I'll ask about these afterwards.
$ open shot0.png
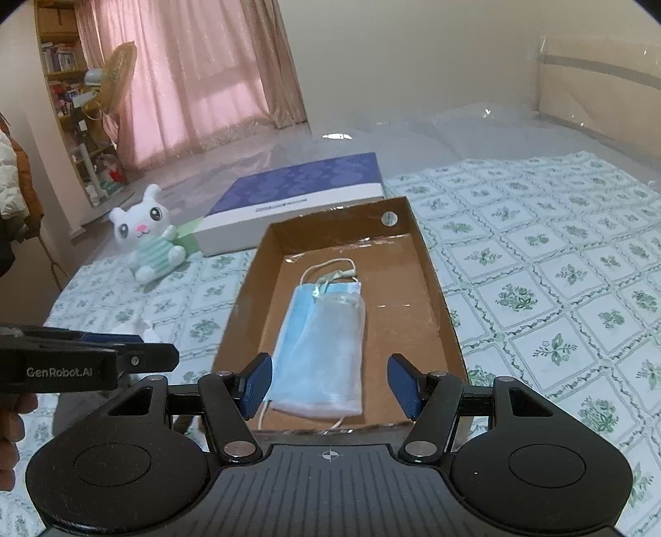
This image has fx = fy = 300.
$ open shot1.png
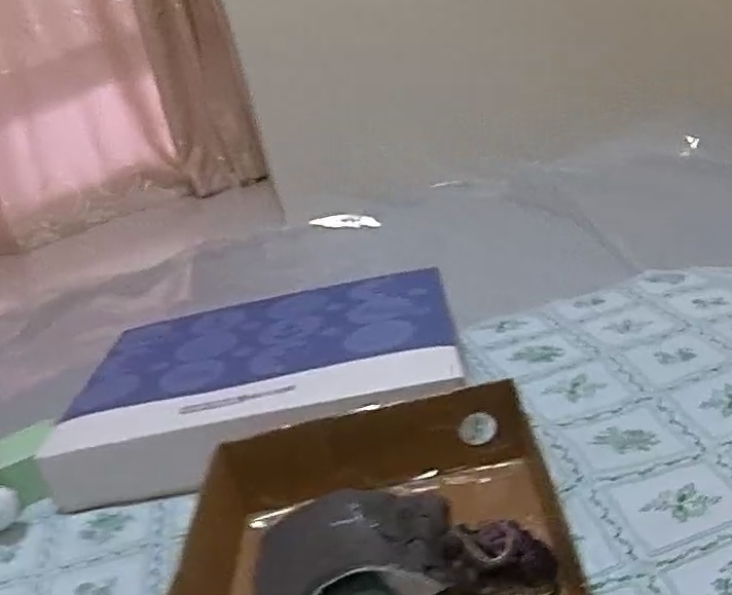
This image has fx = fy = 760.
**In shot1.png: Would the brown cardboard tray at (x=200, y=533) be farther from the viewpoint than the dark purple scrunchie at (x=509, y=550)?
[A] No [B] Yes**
[B] Yes

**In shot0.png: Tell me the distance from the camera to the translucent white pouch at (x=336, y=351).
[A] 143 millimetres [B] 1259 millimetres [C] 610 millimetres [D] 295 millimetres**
[D] 295 millimetres

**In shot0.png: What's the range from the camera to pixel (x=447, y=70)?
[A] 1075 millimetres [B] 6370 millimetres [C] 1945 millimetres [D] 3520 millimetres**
[A] 1075 millimetres

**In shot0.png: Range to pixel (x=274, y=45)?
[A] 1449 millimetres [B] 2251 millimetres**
[A] 1449 millimetres

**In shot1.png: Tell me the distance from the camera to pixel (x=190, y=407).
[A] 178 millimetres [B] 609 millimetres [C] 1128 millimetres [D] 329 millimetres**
[B] 609 millimetres

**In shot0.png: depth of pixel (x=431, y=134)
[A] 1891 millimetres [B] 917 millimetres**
[B] 917 millimetres

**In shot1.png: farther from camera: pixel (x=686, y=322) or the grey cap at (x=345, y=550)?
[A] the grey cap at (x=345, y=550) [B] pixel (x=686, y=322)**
[B] pixel (x=686, y=322)

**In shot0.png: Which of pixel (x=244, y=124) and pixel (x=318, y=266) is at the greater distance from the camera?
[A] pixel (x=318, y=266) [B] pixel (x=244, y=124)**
[B] pixel (x=244, y=124)

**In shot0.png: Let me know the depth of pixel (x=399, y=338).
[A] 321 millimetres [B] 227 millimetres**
[A] 321 millimetres

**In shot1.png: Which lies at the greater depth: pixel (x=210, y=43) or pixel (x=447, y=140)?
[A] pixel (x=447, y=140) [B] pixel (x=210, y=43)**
[B] pixel (x=210, y=43)

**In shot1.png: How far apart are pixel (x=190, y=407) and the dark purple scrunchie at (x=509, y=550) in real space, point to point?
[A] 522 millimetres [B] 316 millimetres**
[B] 316 millimetres

